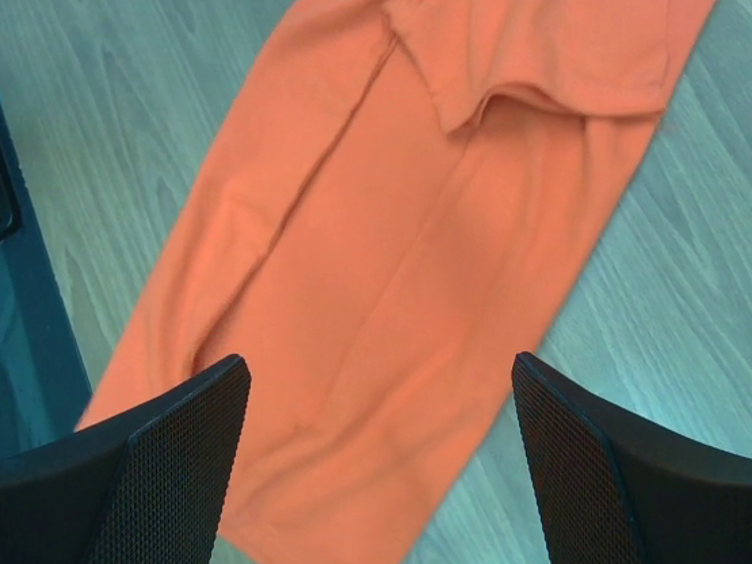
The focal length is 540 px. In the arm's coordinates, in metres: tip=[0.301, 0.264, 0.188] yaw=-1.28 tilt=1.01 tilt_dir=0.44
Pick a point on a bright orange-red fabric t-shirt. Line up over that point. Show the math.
Bright orange-red fabric t-shirt: pixel (428, 148)
Going straight down, the gripper lands at: (456, 363)
Error right in the image ≈ -0.011 m
Error up in the image ≈ 0.126 m
Image right, in the arm's axes = (cos(yaw), sin(yaw)) = (cos(-1.28), sin(-1.28)) = (0.287, -0.958)
Image up, in the arm's axes = (-sin(yaw), cos(yaw)) = (0.958, 0.287)
Move = error right · image right + error up · image up = -0.011 · (0.287, -0.958) + 0.126 · (0.958, 0.287) = (0.118, 0.047) m
Goal = tip + move = (0.301, 0.264) + (0.118, 0.047) = (0.419, 0.311) m
Distance to move = √(0.118² + 0.047²) = 0.127 m
Lined up before moving (within 0.02 m)? 0.127 ≥ 0.02, so no
